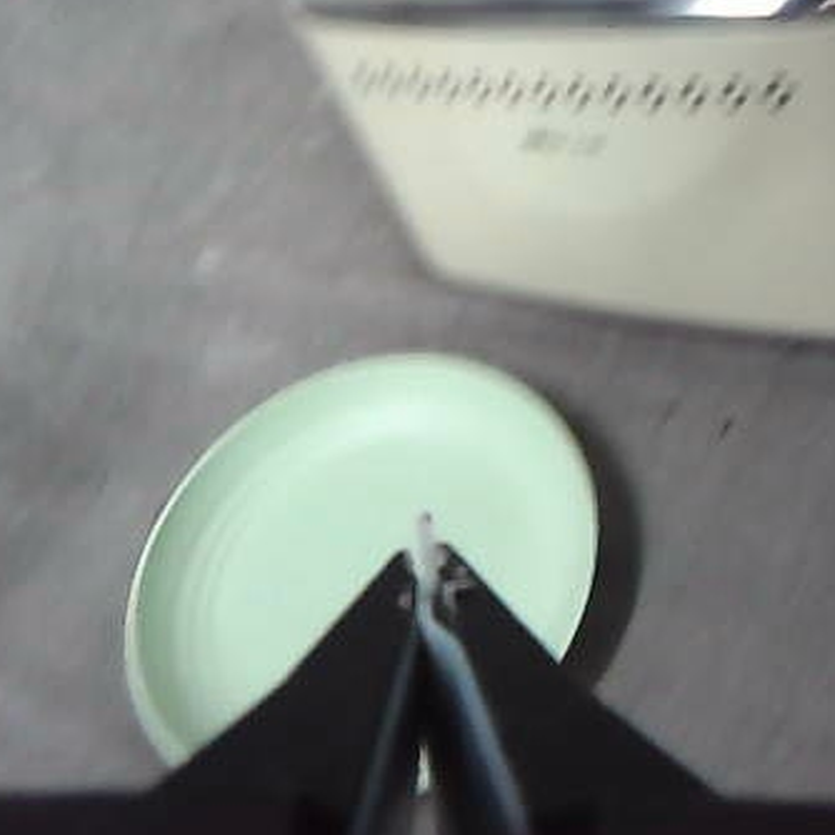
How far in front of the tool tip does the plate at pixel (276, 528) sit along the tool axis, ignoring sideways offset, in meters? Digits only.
0.315
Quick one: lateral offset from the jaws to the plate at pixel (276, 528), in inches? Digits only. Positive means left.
+2.6
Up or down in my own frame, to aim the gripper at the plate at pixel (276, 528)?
down
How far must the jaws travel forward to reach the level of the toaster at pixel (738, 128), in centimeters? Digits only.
25.0
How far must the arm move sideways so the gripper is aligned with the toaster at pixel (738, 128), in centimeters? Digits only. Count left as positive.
-10.1
